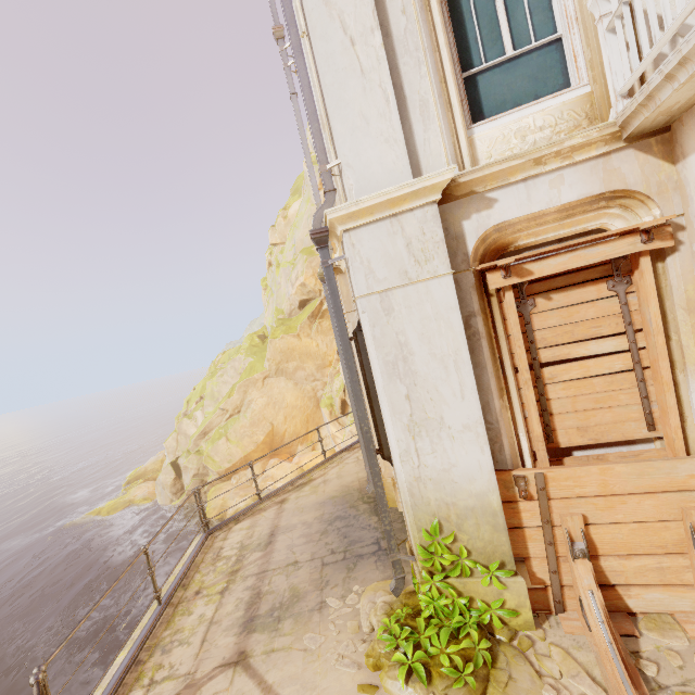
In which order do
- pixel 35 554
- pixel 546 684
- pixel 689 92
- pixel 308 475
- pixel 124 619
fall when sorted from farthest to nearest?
pixel 35 554 > pixel 124 619 > pixel 308 475 > pixel 546 684 > pixel 689 92

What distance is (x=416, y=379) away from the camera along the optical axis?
3691mm

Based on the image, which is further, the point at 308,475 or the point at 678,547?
the point at 308,475

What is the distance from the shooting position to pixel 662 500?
334 cm

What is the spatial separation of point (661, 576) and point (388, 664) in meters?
2.84

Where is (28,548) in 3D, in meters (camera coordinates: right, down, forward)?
(-28.15, 17.79, 30.69)

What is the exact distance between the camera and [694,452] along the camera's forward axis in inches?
132

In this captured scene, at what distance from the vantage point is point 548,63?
3.62 metres

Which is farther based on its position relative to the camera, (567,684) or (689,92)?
(567,684)

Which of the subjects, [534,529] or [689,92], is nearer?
[689,92]

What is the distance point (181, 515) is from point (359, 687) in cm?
3252

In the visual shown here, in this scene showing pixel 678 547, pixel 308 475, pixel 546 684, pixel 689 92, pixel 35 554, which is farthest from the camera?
pixel 35 554

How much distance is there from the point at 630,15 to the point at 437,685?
5880 mm

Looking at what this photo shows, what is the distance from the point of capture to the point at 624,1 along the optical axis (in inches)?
108

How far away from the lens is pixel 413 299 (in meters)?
3.61

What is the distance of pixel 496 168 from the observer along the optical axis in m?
3.35

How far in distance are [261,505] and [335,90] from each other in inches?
310

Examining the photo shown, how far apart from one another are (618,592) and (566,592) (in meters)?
0.48

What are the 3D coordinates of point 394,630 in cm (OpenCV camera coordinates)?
(50, 302, 371)

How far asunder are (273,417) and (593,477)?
89.6 ft

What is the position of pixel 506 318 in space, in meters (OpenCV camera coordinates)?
(1.73, -0.31, 3.78)

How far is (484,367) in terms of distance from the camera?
3.71m

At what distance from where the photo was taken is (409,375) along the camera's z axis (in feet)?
12.2
